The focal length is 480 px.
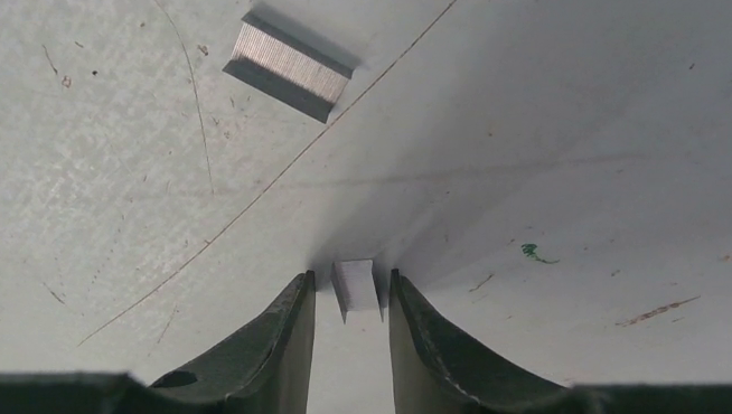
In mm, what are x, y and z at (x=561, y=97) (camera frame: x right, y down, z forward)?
(45, -25, 112)

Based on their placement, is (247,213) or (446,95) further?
(247,213)

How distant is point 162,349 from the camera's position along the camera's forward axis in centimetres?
18.0

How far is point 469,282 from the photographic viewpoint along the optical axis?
148 mm

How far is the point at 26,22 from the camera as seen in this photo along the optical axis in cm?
11.0

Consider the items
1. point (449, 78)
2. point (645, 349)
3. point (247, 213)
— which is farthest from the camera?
point (645, 349)

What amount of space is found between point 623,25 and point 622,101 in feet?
0.057

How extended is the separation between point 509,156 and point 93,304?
0.148 meters

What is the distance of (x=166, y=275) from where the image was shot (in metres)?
0.156

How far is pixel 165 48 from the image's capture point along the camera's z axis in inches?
4.38

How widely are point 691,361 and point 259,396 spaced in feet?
0.535

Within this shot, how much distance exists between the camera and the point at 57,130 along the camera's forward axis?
12.6cm

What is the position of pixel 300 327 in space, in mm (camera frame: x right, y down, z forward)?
(-13, 25, 98)

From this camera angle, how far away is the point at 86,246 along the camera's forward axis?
0.493ft

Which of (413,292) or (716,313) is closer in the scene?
(413,292)

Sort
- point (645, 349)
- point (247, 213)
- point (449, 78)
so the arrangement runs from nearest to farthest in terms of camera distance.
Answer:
point (449, 78), point (247, 213), point (645, 349)

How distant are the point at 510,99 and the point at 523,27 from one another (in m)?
0.016

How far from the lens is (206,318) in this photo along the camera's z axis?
0.166 metres

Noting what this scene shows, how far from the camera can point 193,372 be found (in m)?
0.073

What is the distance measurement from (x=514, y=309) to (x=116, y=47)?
0.133 meters

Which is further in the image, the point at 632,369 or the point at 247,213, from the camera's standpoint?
the point at 632,369

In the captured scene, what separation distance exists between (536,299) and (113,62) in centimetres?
13.4

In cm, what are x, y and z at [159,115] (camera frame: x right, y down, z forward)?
(-5.2, -2.3, 12.1)
